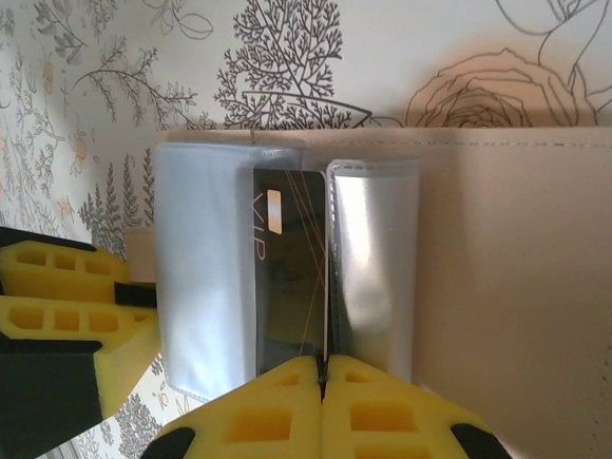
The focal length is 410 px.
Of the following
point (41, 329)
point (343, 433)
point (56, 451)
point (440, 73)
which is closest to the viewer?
point (343, 433)

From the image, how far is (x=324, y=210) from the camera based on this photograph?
9.9cm

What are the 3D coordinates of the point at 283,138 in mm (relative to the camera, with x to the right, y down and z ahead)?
(-7, -27, 124)

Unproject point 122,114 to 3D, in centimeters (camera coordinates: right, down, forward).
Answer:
(-8.4, -5.2, 18.8)

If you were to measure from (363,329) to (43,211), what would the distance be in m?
0.26

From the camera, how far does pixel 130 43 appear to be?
0.18 meters

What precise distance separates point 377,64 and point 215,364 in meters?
0.11

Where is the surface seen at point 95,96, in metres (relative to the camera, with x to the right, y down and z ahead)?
(-0.105, -0.066, 0.204)

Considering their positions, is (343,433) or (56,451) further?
(56,451)

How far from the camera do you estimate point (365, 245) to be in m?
0.09

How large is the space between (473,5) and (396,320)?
70 mm

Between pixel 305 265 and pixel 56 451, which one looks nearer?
pixel 305 265

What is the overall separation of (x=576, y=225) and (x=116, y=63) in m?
0.19

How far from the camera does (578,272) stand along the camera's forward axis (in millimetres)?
77

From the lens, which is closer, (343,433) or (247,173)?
(343,433)

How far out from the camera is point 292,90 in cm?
11.9

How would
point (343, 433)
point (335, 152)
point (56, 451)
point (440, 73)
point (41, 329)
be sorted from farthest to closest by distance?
point (56, 451)
point (41, 329)
point (335, 152)
point (440, 73)
point (343, 433)

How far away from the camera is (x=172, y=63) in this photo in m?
0.16

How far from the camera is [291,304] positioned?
0.11 meters

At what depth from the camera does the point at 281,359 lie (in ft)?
0.39

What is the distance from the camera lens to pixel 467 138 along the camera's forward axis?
0.09 m

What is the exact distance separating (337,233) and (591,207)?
1.97 inches

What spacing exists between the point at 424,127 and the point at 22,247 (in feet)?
0.51
